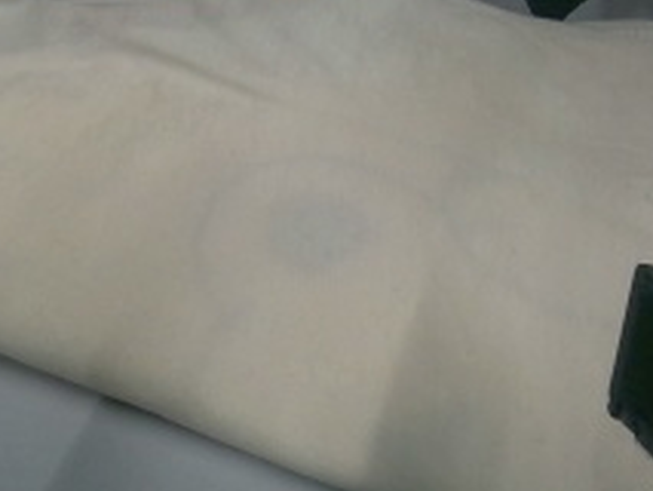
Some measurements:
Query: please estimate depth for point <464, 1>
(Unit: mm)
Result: Somewhere near 196 millimeters.
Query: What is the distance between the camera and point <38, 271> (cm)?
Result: The camera is 12.8 centimeters from point <38, 271>.
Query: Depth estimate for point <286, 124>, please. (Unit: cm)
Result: The camera is 16.8 centimeters from point <286, 124>.
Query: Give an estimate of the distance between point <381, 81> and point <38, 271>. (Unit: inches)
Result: Looks like 4.0 inches.
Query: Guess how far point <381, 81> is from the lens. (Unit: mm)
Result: The depth is 179 millimeters.
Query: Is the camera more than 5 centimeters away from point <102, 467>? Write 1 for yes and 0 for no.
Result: 1
